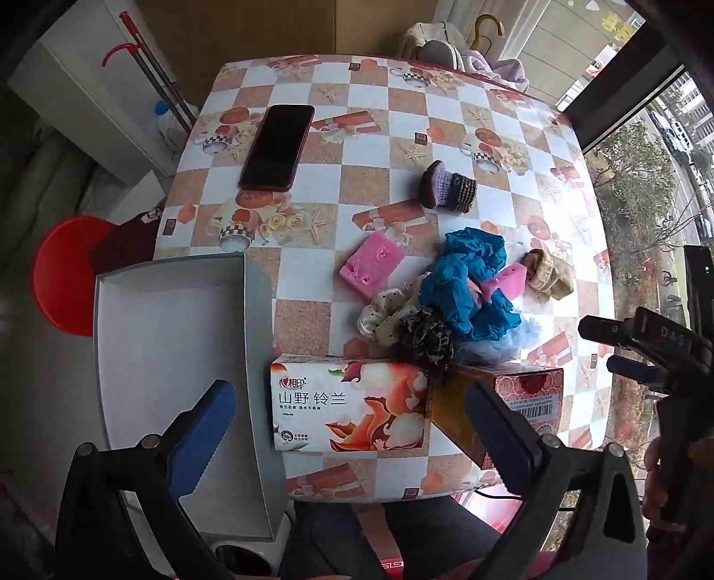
Measure the straight-line distance from the dark phone near x=279, y=145 to the purple knitted bootie near x=449, y=186.
24.0 centimetres

At what distance from the camera does the grey empty box near x=179, y=357 appear?
30.4 centimetres

What distance is there between pixel x=551, y=313 and the pink sponge near x=373, y=264?
28.9 centimetres

nearer the camera? the beige bootie near x=549, y=275 or the tissue pack near x=348, y=406
The tissue pack

What's the camera depth reading for the pink sponge near x=373, y=264?
31.0 centimetres

